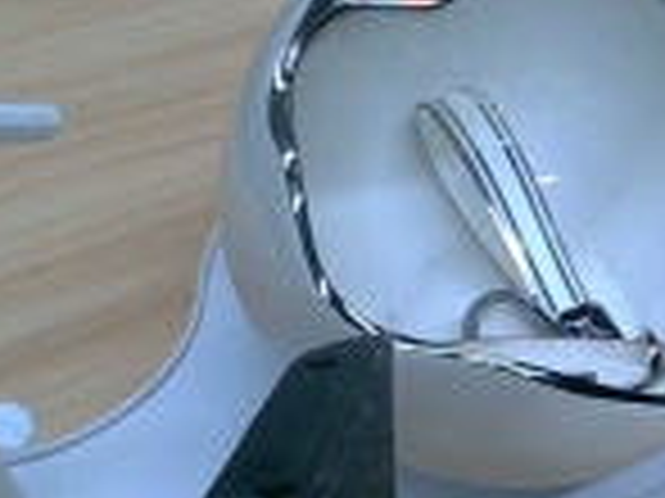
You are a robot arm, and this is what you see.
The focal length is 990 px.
(1) Is point (459,219) more remote from the camera than point (490,373)?
A) Yes B) No
Solution: A
(2) how far away is point (160,43) from the camera in this shot
A) 39.2 centimetres B) 19.6 centimetres
Solution: A
(3) What's the distance to point (450,260) from the camera position?
A) 13.0 centimetres B) 123.2 centimetres C) 58.3 centimetres D) 27.6 centimetres
Solution: D
(4) Which is more close to camera, point (165,423) or point (644,400)?
A) point (644,400) B) point (165,423)
Solution: A
